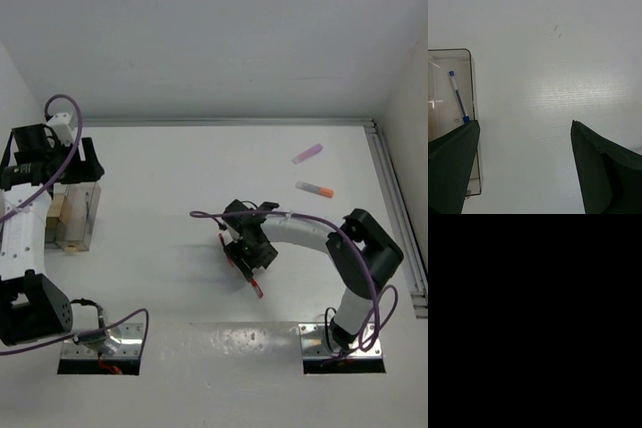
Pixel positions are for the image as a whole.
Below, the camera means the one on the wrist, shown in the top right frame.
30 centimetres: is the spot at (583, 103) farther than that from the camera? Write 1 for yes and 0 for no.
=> 1
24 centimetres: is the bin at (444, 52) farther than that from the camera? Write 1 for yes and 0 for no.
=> 1
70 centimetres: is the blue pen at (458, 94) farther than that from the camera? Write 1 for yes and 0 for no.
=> 0
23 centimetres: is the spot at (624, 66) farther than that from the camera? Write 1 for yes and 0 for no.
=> 1
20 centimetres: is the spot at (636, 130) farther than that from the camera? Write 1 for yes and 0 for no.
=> 1
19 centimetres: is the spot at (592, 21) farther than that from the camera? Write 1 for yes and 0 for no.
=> 1
